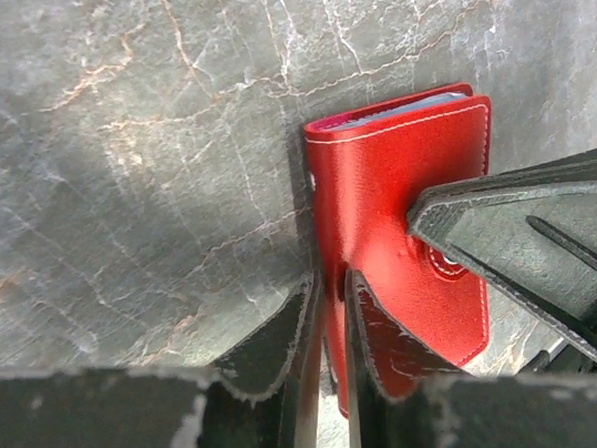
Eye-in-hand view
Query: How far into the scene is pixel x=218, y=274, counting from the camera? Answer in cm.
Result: Around 13.7 centimeters.
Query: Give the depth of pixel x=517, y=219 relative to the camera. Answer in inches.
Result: Approximately 5.6 inches.
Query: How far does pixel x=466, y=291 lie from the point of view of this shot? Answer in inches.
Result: About 7.2 inches.
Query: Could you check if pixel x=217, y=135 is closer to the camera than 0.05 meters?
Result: no
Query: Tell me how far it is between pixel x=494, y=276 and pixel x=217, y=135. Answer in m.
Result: Straight line: 0.094 meters.
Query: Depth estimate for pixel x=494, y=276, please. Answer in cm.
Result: It's roughly 14.7 centimeters from the lens.
